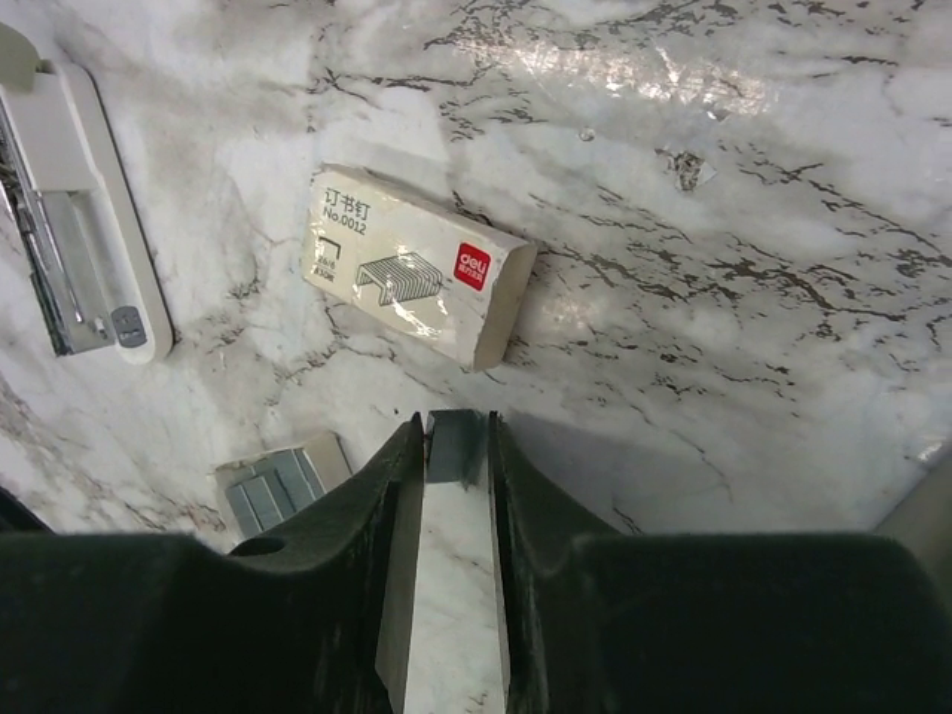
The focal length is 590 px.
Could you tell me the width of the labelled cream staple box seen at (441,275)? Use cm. 3.1 cm
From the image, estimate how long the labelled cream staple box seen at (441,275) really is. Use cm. 5.6 cm
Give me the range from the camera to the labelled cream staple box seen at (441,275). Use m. 0.130 m
